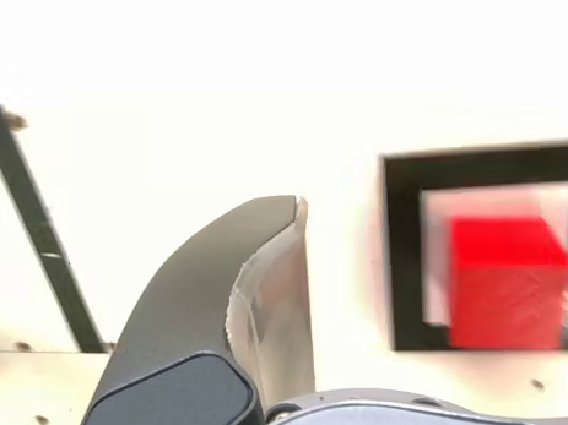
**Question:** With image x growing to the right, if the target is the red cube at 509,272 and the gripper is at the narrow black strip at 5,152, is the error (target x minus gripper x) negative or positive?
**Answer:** positive

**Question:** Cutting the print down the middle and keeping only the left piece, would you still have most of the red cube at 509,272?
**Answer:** no

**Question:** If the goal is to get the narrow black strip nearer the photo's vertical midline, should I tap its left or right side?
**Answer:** left

